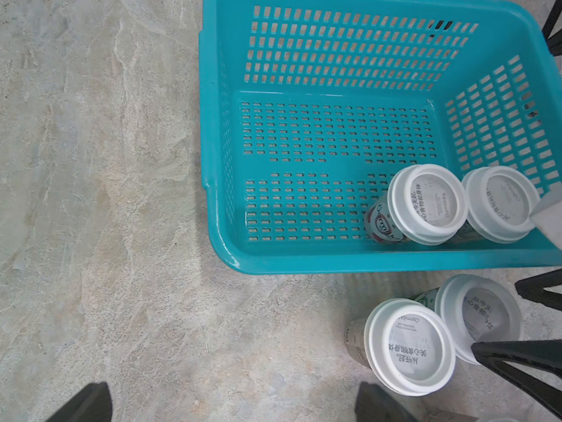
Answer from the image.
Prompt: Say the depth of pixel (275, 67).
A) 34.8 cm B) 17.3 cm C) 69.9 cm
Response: A

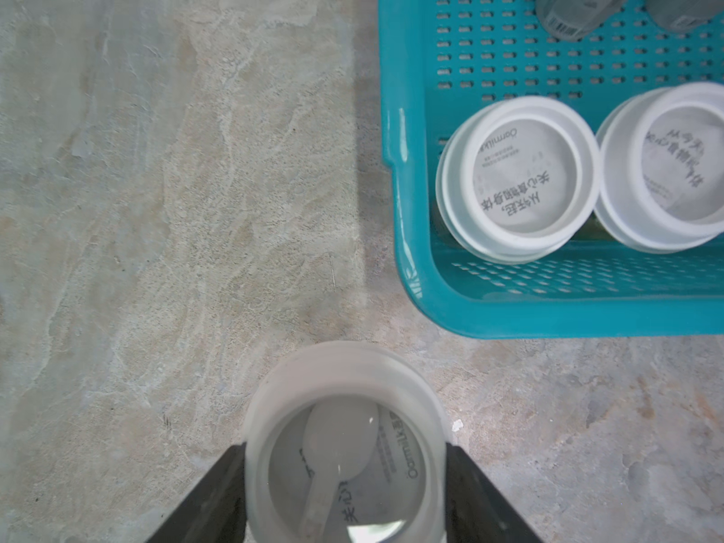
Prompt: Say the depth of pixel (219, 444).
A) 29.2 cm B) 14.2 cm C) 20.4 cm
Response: C

